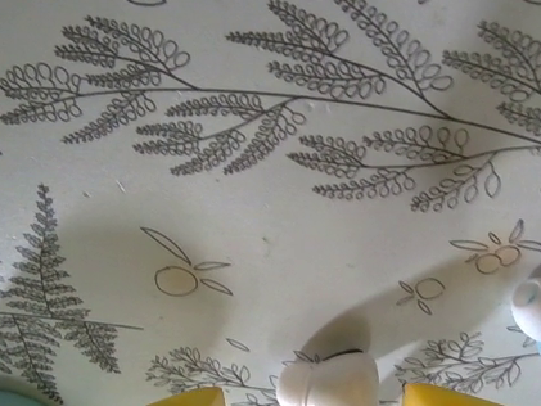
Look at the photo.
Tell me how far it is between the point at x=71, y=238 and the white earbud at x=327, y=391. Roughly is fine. 60 mm
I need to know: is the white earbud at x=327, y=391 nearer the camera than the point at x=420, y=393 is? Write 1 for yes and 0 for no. 0
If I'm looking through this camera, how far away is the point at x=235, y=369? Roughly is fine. 117 mm
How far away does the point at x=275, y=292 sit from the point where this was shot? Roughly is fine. 104 mm
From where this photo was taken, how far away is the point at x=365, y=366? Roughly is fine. 106 mm
